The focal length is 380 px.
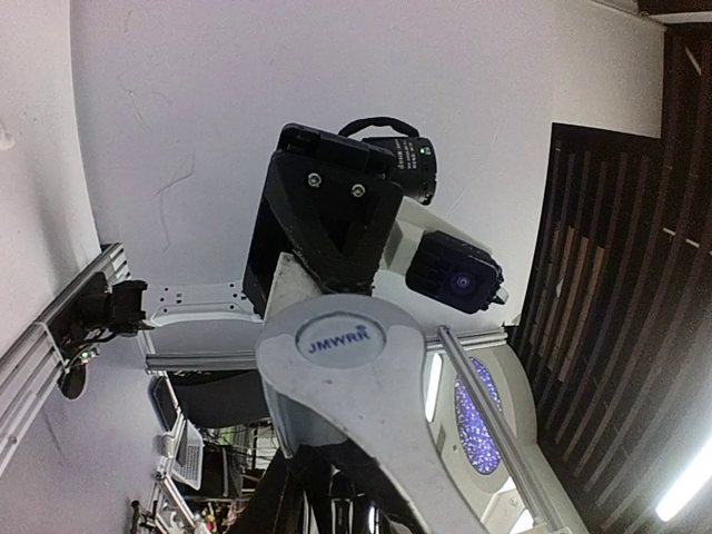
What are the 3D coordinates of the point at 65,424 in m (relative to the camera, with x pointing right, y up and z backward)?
(-0.452, -0.263, -0.452)

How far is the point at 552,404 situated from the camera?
236.0 centimetres

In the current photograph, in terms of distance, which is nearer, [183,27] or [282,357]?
[282,357]

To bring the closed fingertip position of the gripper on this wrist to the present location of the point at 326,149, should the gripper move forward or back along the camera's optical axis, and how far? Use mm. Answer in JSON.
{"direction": "forward", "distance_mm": 90}

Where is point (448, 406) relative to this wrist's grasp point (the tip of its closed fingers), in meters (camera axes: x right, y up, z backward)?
(1.143, -1.582, -3.834)

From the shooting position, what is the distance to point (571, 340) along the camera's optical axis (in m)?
2.166

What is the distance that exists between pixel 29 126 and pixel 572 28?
5.218ft

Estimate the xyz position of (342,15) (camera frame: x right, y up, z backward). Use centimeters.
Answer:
(-0.8, 43.7, -57.9)

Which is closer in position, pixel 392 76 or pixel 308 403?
pixel 308 403

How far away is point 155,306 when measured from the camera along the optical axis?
1.752 ft

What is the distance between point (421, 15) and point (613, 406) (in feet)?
7.200

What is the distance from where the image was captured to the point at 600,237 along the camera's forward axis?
1836 mm

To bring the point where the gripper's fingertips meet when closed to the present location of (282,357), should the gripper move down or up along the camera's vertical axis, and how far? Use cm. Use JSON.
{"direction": "up", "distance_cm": 3.2}

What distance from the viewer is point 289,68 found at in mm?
613

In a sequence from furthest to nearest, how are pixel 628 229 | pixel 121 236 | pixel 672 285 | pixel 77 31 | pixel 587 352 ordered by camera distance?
pixel 587 352 → pixel 628 229 → pixel 672 285 → pixel 121 236 → pixel 77 31

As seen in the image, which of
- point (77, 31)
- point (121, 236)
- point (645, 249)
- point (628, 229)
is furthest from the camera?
point (628, 229)

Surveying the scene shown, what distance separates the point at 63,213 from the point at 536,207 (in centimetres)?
95.5

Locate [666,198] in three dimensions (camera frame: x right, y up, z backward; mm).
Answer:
(1483, 287, -1304)

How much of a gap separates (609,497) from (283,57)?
2.664 meters

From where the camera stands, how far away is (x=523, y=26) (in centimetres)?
60.7

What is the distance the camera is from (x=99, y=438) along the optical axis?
0.542 meters

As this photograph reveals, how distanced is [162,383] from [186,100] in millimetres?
690

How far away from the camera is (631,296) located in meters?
1.602

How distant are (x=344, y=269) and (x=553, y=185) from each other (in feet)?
8.469

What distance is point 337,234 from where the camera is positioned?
0.179 meters

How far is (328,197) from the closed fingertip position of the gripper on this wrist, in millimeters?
113

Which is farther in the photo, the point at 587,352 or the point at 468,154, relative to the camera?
the point at 587,352
